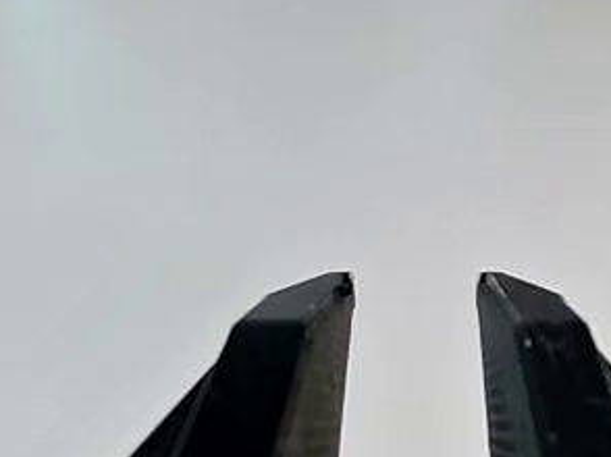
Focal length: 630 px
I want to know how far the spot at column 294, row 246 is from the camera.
187 millimeters
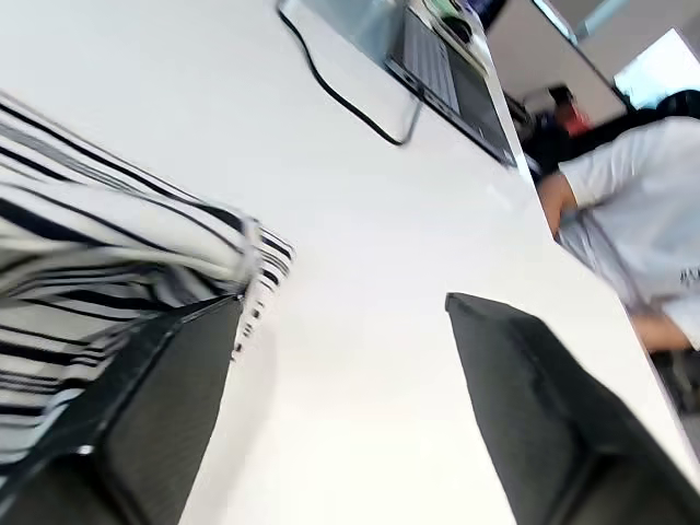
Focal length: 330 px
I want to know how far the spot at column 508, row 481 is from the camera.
70 millimeters
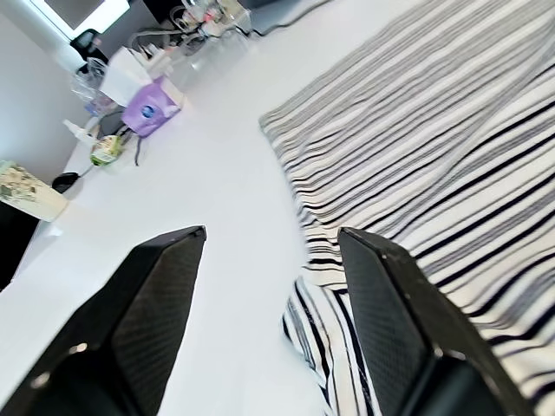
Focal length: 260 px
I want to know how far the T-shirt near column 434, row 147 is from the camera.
177 millimeters
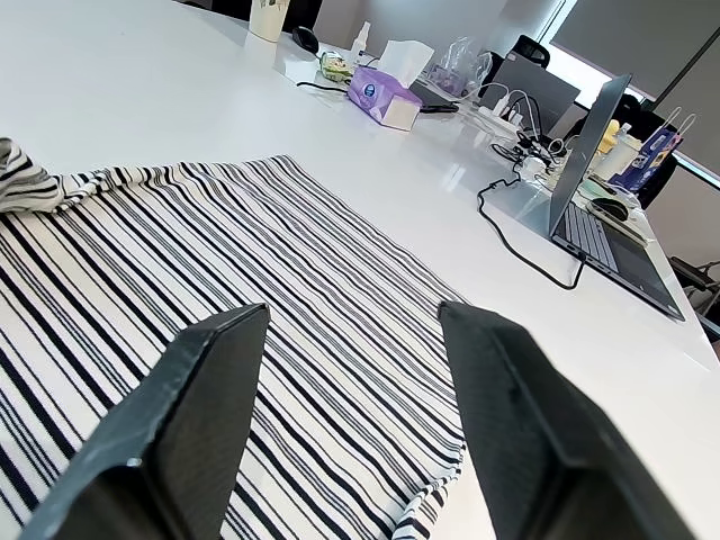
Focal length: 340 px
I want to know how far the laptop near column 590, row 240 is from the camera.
631 millimeters
